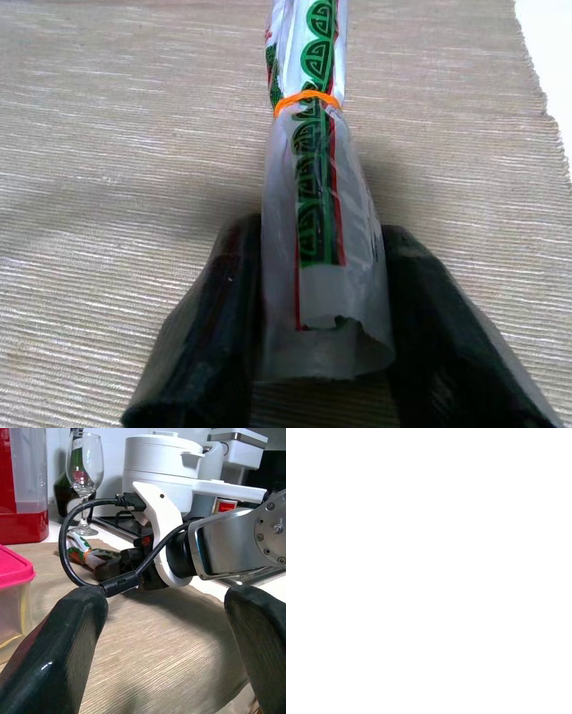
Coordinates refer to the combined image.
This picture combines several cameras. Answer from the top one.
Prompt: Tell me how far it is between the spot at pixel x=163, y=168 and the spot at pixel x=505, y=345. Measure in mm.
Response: ~109 mm

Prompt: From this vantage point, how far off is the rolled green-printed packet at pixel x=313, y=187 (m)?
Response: ~0.076 m

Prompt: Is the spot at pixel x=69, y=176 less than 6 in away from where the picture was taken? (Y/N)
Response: Y

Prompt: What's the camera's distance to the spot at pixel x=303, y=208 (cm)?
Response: ~7.4 cm

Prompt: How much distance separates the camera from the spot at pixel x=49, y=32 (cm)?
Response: ~17.7 cm

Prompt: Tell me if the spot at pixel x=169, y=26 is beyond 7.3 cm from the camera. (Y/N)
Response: Y

